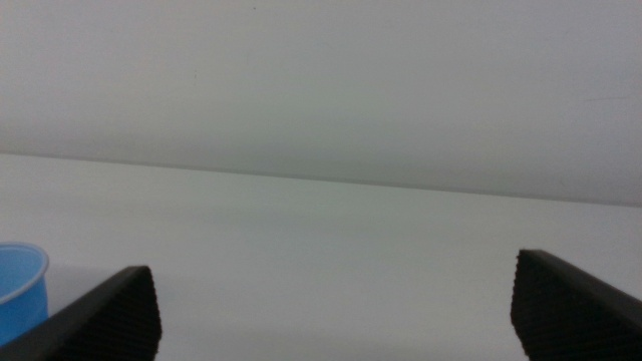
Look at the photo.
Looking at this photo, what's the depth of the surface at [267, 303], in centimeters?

The depth is 37.2cm.

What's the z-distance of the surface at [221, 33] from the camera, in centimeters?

Roughly 58.1cm from the viewpoint.

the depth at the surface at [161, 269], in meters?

It's about 0.403m away.

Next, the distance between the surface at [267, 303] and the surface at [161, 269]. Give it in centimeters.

My estimate is 10.4cm.

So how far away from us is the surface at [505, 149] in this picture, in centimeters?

Around 62.5cm.

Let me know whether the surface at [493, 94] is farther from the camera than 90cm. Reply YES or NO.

NO

